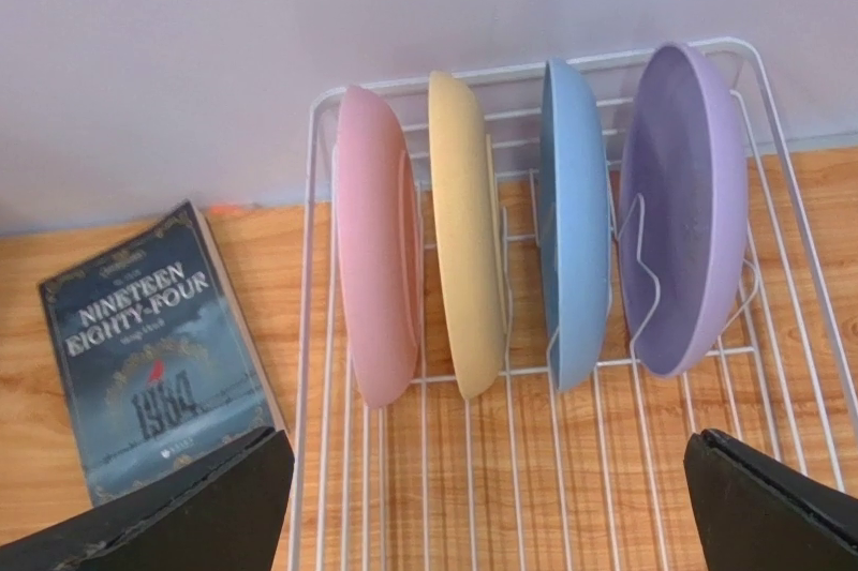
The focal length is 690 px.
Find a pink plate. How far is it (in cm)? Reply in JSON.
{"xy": [372, 185], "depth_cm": 35.2}
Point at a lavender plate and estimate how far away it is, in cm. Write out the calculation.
Position in the image: (682, 191)
Edge pixels: (683, 45), (683, 371)
Size in the image = 371 - 45 = 326 px
Real size ≈ 17.2 cm
Depth = focal length · real size / size in the image = 690 · 17.2 / 326 = 36.4 cm
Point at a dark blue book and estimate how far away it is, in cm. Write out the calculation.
Position in the image: (163, 378)
Edge pixels: (62, 383), (240, 315)
Size in the image = √((240 - 62)² + (383 - 315)²) = 191 px
Real size ≈ 14.9 cm
Depth = focal length · real size / size in the image = 690 · 14.9 / 191 = 53.8 cm
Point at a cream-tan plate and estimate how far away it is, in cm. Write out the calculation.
Position in the image: (458, 139)
Edge pixels: (453, 78), (484, 390)
Size in the image = √((484 - 453)² + (390 - 78)²) = 314 px
Real size ≈ 17.2 cm
Depth = focal length · real size / size in the image = 690 · 17.2 / 314 = 37.8 cm
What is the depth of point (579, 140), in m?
0.337
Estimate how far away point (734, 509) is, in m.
0.118
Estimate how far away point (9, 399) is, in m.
0.544
